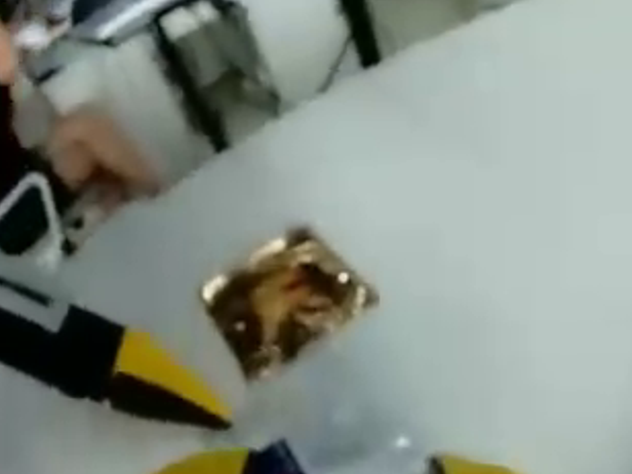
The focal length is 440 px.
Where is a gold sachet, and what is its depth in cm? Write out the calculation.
Position in the image: (284, 296)
Edges: (224, 338), (341, 261)
Size in the image = √((341 − 224)² + (338 − 261)²) = 140 px
Actual size ≈ 6.1 cm
Distance = focal length × actual size / size in the image = 440 × 6.1 / 140 = 19.2 cm
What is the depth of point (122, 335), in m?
0.139
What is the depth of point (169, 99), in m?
1.451
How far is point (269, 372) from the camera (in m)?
0.162
